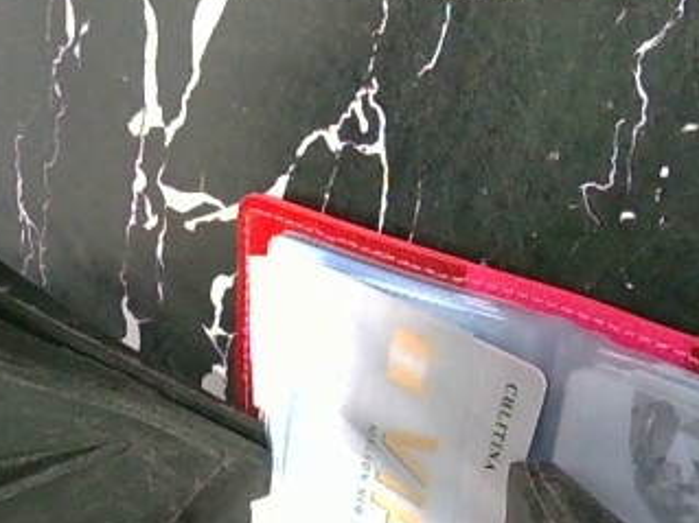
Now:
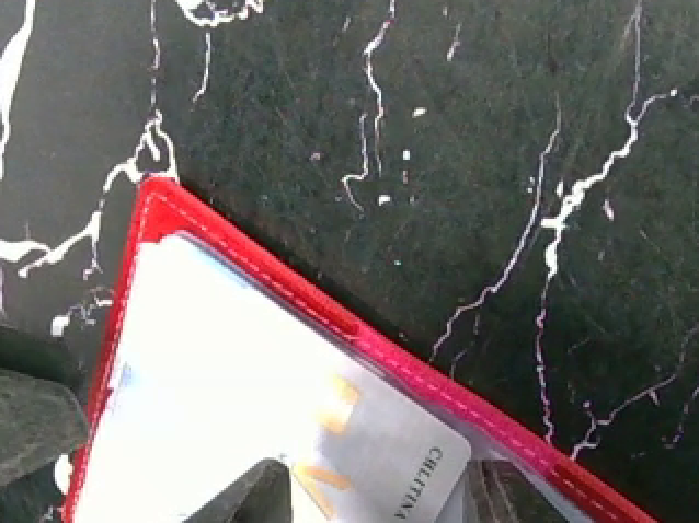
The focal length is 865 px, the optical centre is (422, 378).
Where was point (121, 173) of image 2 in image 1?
[319, 140]
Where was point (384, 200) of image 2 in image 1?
[627, 216]
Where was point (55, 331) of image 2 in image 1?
[216, 292]
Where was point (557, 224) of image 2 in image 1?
out of view
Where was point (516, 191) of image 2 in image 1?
out of view
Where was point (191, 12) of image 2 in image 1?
out of view
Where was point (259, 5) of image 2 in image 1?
out of view
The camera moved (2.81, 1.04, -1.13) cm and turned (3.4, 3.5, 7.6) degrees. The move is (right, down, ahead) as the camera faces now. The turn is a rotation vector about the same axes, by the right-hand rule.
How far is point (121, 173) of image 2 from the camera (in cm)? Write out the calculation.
Same point in image 1: (319, 140)
Lens distortion: small
With the camera's turn undone = (319, 140) rotated by (-3.4, -3.5, -7.6) degrees = (240, 211)
Shift in x = 240 − 121 = 119 px
Pixels from centre = 240 − 422 = -182 px
Depth = (focal length × move right − pixels from centre × move ahead) ÷ shift = (865 × 2.81 − (-182) × (-1.13)) ÷ 119 = (2430.65 − 205.66) ÷ 119 = 2224.99 ÷ 119 = 18.7 cm
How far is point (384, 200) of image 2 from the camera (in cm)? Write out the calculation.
Same point in image 1: (627, 216)
Lens distortion: small
With the camera's turn undone = (627, 216) rotated by (-3.4, -3.5, -7.6) degrees = (551, 248)
Shift in x = 551 − 384 = 167 px
Pixels from centre = 551 − 422 = 129 px
Depth = (focal length × move right − pixels from centre × move ahead) ÷ shift = (865 × 2.81 − 129 × (-1.13)) ÷ 167 = (2430.65 − (-145.77)) ÷ 167 = 2576.42 ÷ 167 = 15.4 cm
